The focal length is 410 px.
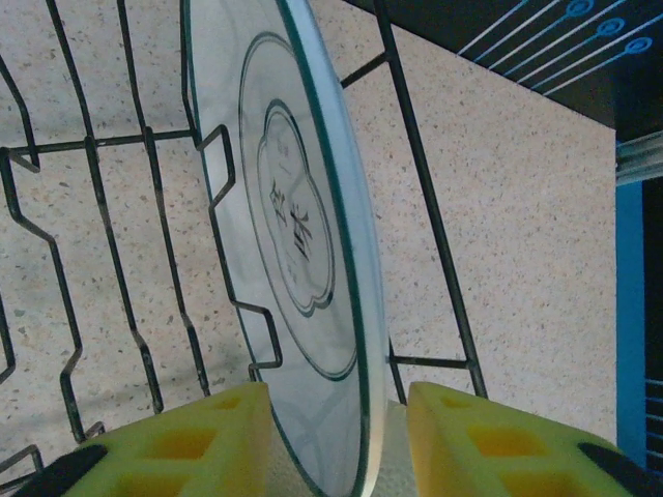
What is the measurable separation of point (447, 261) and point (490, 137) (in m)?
0.232

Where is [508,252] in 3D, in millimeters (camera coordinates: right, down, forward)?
(155, 0, 357)

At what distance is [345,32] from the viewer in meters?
0.306

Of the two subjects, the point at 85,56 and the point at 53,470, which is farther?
the point at 85,56

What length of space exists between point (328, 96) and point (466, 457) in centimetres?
6.0

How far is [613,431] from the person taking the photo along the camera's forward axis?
1.300 ft

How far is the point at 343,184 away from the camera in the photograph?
6.5 centimetres

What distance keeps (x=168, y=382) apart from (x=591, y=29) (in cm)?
39.5

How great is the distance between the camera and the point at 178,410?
75mm

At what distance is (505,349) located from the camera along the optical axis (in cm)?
34.4

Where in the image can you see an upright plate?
(300,228)

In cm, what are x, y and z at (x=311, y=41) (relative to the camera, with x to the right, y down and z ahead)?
(-0.4, -3.5, 6.7)

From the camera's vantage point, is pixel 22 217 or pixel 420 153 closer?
pixel 420 153

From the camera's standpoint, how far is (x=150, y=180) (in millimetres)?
236

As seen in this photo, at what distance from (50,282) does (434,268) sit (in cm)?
25.3

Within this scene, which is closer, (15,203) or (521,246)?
(15,203)

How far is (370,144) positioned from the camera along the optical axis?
30.5 cm

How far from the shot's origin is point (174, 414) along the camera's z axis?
0.243ft
